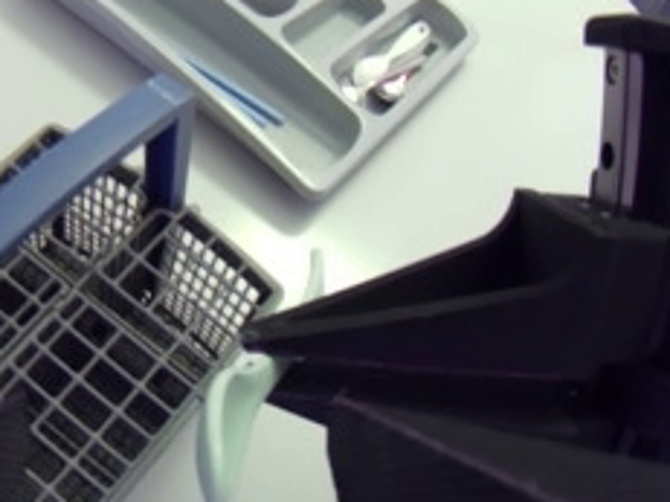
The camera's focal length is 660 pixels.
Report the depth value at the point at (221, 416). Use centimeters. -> around 12 centimetres
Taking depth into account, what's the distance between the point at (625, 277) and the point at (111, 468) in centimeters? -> around 21 centimetres
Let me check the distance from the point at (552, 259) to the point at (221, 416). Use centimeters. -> around 8 centimetres
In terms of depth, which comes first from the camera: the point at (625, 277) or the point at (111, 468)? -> the point at (625, 277)
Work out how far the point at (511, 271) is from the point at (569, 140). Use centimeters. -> around 50 centimetres
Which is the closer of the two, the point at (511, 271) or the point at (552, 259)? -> the point at (552, 259)
